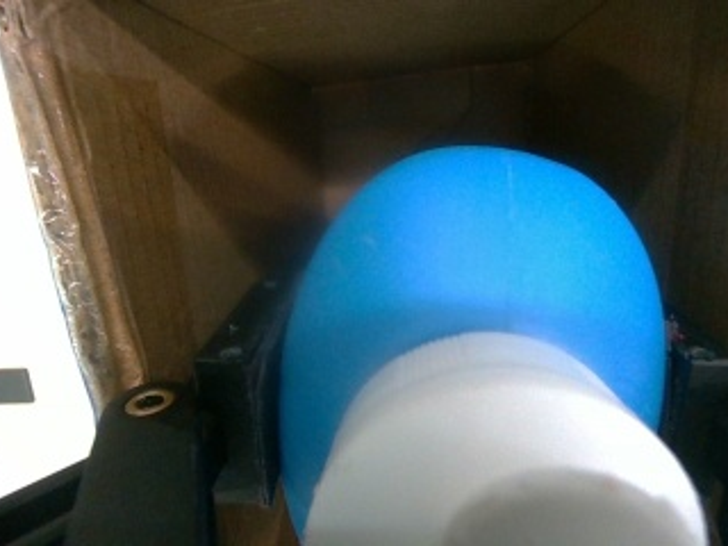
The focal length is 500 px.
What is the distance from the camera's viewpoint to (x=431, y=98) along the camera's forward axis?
21.4cm

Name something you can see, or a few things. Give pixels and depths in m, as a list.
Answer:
- rough brown cardboard box [194, 149]: 0.103 m

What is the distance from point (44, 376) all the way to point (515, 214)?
0.993ft

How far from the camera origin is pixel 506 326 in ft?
0.226

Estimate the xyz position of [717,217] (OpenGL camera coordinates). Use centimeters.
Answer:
(6.4, 1.0, -8.4)

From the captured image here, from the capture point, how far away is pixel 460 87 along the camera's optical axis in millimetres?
211

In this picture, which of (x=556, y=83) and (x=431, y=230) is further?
(x=556, y=83)

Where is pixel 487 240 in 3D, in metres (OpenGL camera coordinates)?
(0.018, 0.005, -0.070)

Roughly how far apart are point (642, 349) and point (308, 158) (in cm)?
15.5

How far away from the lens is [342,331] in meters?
0.073

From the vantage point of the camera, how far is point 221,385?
7.2cm

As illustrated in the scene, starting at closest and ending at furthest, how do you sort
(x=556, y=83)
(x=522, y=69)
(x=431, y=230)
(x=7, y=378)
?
(x=431, y=230) < (x=556, y=83) < (x=522, y=69) < (x=7, y=378)

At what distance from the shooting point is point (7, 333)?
283 mm

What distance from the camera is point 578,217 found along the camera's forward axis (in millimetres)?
73

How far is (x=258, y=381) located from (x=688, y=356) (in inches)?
2.54

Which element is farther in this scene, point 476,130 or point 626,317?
point 476,130

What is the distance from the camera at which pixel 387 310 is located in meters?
0.071
